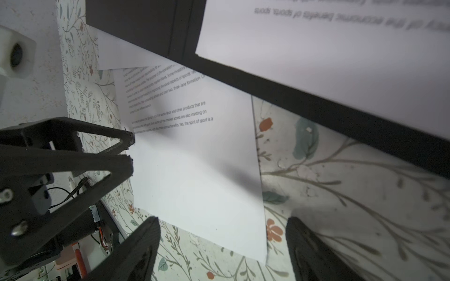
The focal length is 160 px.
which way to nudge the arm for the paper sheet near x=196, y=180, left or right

left

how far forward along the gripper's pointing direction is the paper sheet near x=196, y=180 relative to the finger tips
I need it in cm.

about 5.1 cm

